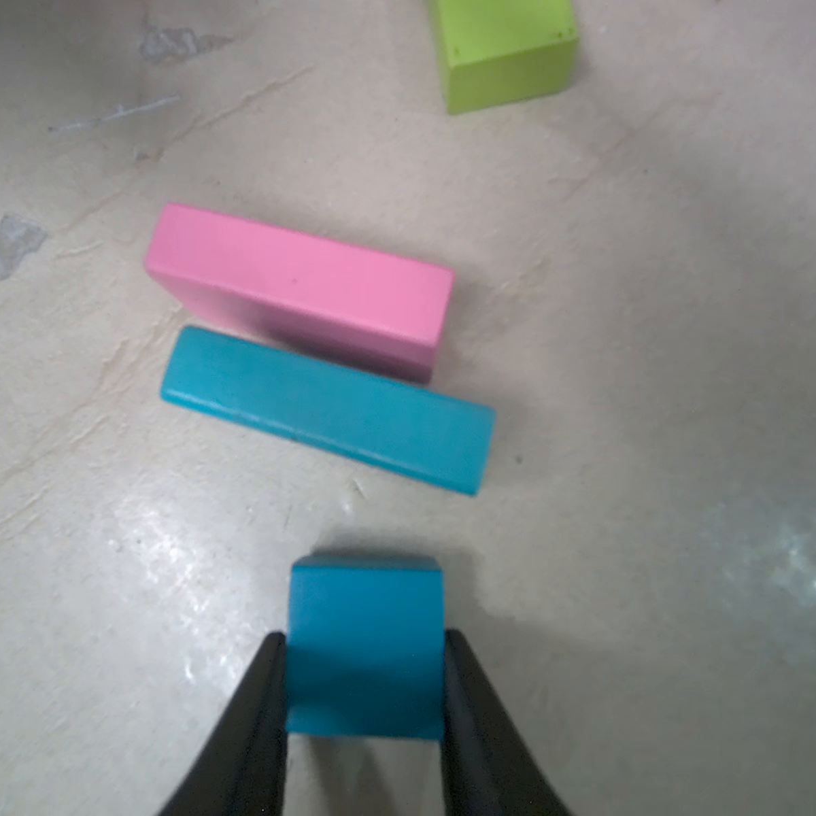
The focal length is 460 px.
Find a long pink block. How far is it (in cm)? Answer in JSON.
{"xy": [353, 304], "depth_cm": 8.7}
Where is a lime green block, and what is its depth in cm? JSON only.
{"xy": [507, 43], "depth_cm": 10.5}
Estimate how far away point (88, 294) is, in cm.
12.3
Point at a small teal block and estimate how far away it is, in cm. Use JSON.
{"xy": [367, 613], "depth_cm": 8.8}
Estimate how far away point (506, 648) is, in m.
0.098
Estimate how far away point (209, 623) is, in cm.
10.5
